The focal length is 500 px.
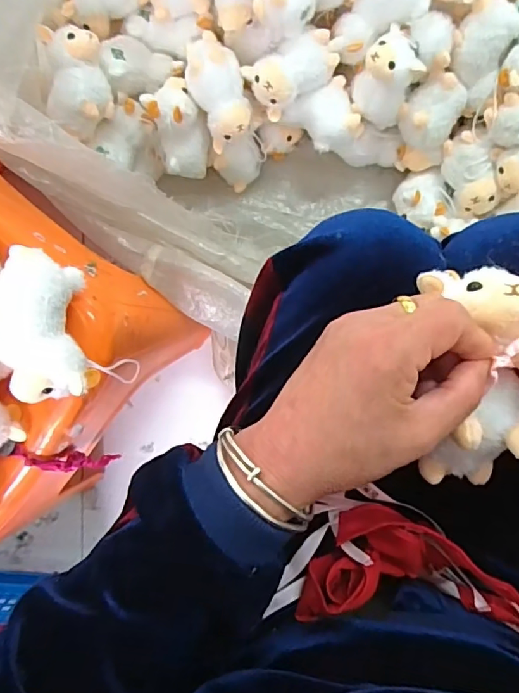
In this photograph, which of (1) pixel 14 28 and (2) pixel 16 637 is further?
(1) pixel 14 28

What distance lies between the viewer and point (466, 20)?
0.57 metres

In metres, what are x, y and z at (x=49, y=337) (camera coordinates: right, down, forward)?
(-0.166, -0.007, 0.398)

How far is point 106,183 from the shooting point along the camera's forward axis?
542 mm

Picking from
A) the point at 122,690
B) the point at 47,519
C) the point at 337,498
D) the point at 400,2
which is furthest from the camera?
the point at 47,519

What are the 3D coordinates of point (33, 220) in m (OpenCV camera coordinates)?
(-0.228, -0.127, 0.507)

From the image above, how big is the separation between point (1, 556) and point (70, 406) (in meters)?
0.50

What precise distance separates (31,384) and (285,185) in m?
0.49

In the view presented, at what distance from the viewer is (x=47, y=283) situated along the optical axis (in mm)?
404

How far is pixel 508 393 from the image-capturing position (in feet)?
0.87

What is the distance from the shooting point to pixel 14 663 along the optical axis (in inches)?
9.70

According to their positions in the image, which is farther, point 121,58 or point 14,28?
point 121,58

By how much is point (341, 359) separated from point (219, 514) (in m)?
0.10

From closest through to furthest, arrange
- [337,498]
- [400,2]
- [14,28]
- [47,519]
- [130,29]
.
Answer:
[337,498]
[14,28]
[400,2]
[130,29]
[47,519]

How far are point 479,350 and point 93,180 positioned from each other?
437 millimetres

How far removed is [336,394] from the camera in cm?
23.6

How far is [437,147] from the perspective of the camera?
63.9 cm

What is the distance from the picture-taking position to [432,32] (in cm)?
57.4

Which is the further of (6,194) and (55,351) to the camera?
(6,194)

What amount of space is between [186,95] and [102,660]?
590mm

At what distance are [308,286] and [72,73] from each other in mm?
432

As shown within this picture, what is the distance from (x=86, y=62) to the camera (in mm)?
575

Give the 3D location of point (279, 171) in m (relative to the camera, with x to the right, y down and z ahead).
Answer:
(0.029, -0.257, 0.739)
